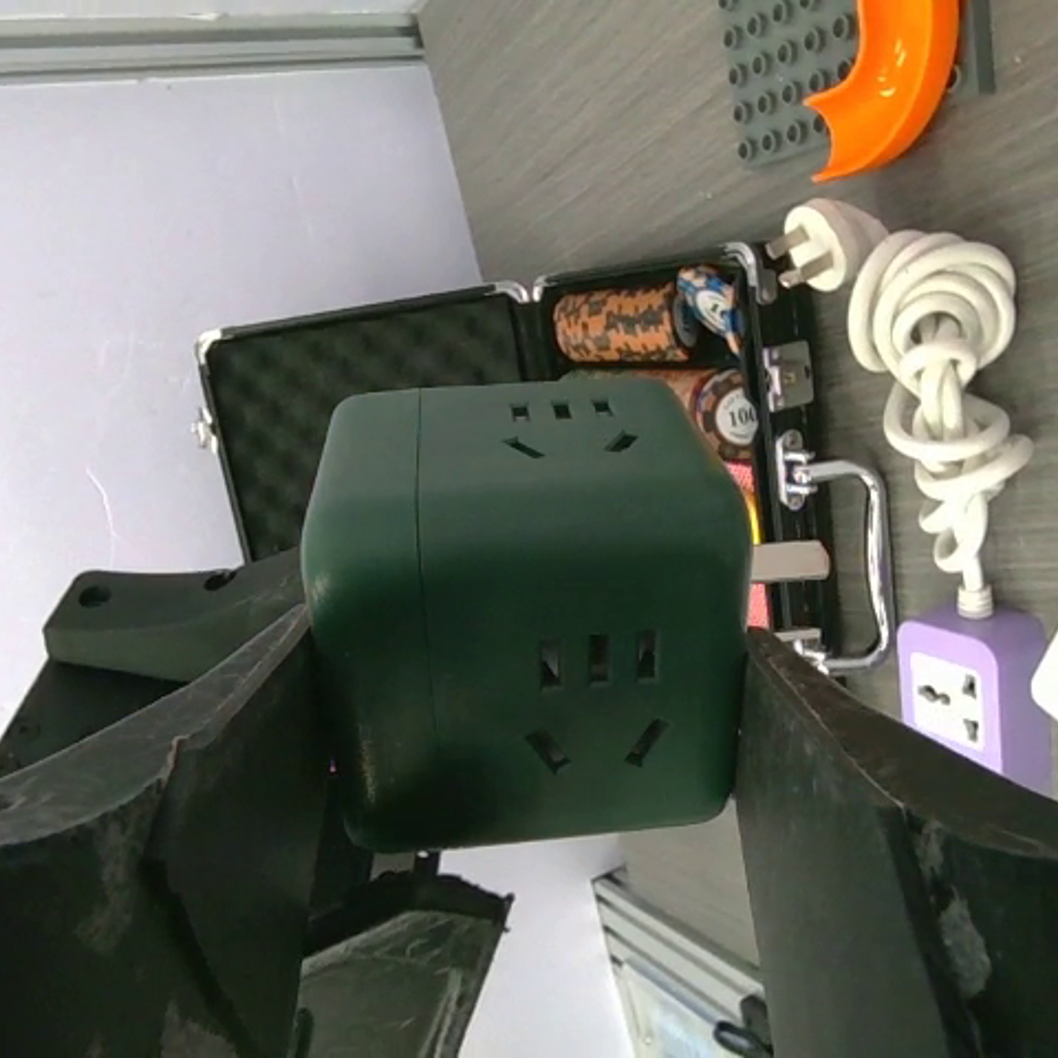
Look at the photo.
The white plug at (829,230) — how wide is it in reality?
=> 0.03 metres.
